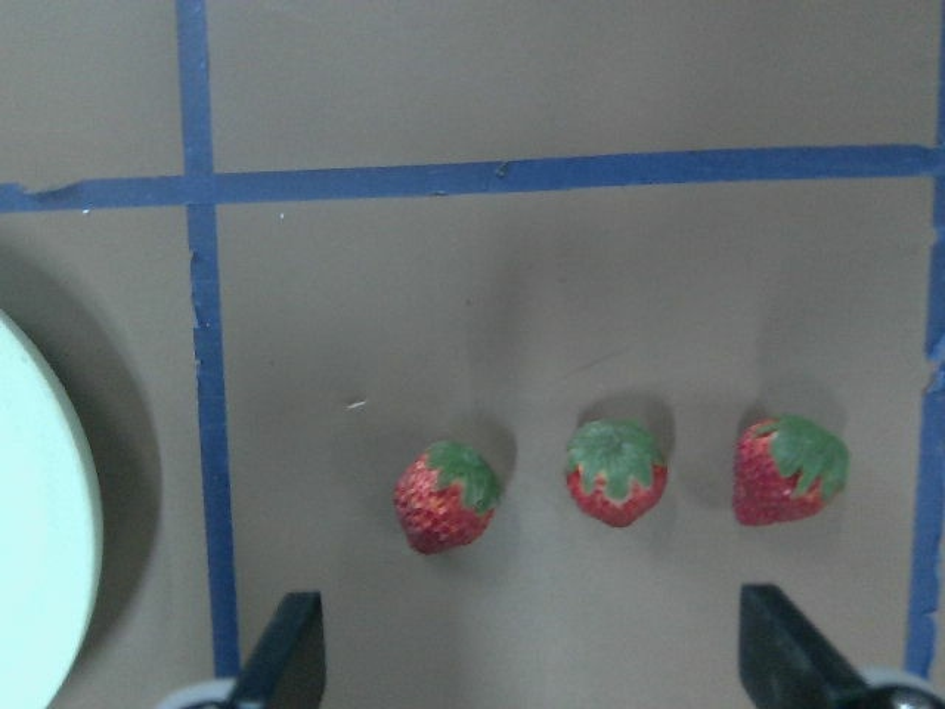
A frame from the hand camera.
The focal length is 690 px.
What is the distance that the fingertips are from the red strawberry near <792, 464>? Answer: 0.090 m
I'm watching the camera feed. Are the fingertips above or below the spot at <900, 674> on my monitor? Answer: above
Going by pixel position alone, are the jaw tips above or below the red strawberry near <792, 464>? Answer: below
